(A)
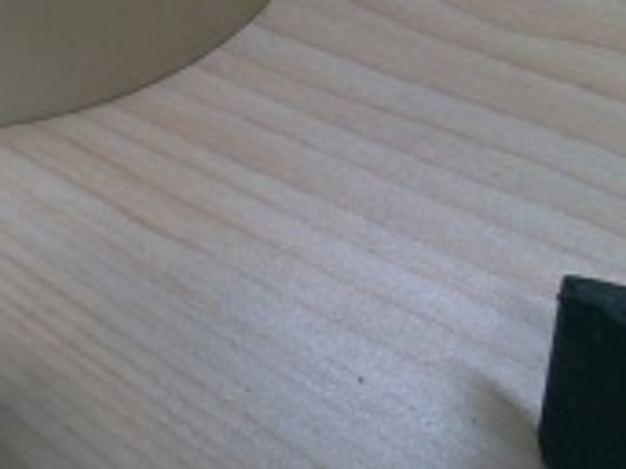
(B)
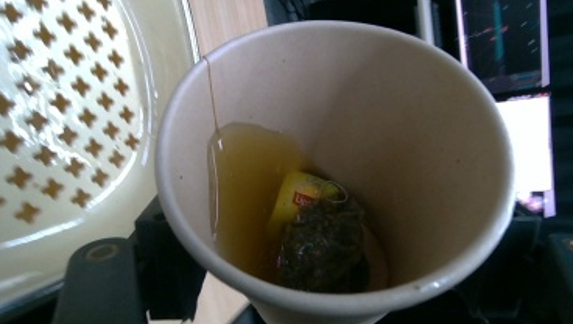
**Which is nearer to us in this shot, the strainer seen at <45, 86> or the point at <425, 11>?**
strainer seen at <45, 86>

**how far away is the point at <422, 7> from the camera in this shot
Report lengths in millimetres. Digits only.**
1369

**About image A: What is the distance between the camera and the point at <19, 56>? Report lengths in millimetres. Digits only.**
111

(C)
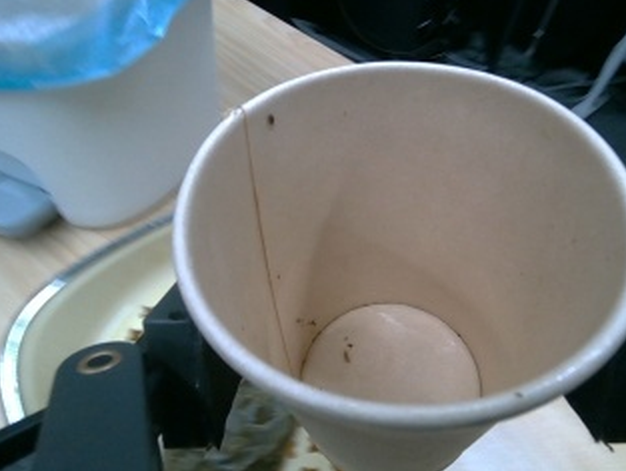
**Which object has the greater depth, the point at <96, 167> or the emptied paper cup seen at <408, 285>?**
point at <96, 167>

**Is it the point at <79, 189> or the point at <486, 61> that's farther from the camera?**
point at <486, 61>

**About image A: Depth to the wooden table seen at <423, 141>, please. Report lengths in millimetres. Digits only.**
132

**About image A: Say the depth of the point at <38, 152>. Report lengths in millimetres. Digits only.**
120

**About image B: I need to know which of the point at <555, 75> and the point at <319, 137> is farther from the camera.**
point at <555, 75>

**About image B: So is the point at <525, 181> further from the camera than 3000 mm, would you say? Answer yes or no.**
No

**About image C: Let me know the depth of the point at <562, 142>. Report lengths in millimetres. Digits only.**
75

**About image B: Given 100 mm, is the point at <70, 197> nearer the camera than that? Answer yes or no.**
No

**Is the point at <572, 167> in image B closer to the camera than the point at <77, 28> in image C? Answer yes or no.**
No

